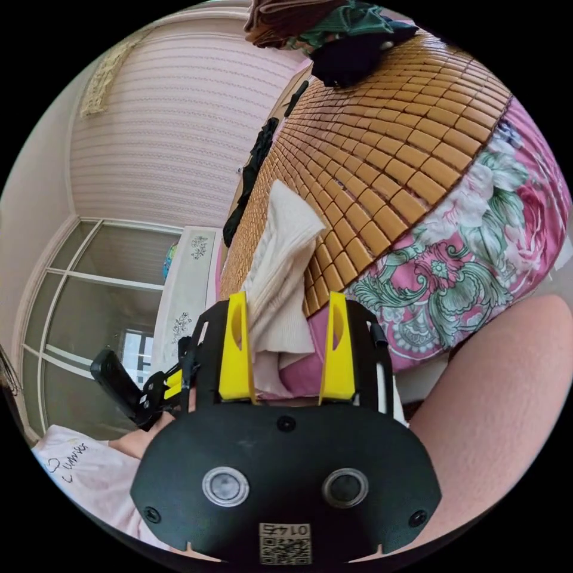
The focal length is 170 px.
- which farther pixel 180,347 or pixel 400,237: Pixel 180,347
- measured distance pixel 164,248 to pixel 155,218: 0.490 metres
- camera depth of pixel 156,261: 1.962 metres
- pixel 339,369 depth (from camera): 0.067 metres
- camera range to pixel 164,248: 2.071 metres
